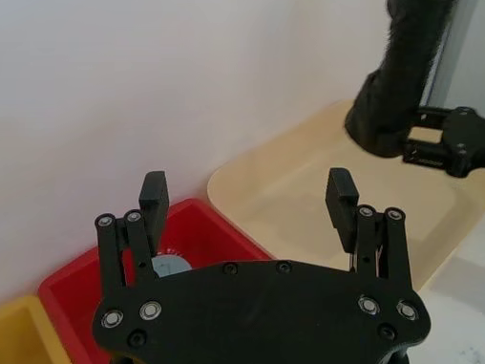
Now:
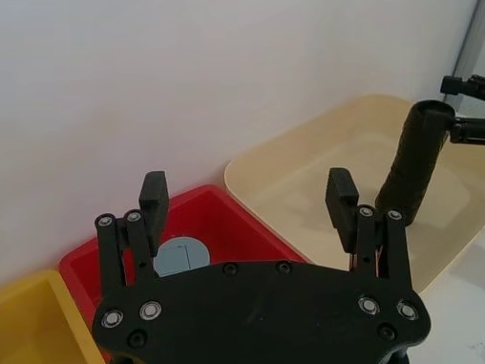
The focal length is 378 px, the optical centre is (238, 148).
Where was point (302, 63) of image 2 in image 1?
[282, 71]
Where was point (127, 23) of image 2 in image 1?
[98, 41]
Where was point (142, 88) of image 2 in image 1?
[118, 105]
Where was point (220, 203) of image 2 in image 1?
[203, 218]
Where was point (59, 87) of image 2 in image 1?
[29, 109]
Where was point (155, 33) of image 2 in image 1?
[128, 50]
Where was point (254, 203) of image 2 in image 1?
[240, 213]
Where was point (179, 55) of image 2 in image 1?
[155, 70]
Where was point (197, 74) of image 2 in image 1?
[174, 89]
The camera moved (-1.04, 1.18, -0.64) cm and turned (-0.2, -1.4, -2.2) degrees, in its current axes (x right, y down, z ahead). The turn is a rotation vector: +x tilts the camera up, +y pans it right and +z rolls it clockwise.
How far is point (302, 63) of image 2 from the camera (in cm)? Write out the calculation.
Match in image 1: (282, 71)
Lens distortion: small
Without the rotation = (282, 71) rotated by (0.2, 1.4, 2.2) degrees = (294, 71)
Disparity in x = 294 − 302 = -8 px, too small to triangulate
Estimated depth ≈ 47.5 cm
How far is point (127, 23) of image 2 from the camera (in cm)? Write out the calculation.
Match in image 1: (98, 41)
Lens distortion: small
Without the rotation = (98, 41) rotated by (0.2, 1.4, 2.2) degrees = (112, 35)
Disparity in x = 112 − 127 = -15 px
Pixels from centre = 112 − 238 = -126 px
Depth = (focal length × move right − pixels from centre × move ahead) / disparity = (378 × (-1.04) − (-126) × (-0.64)) / (-15) = (-393.12 − 80.64) / (-15) = -473.76 / (-15) = 31.6 cm
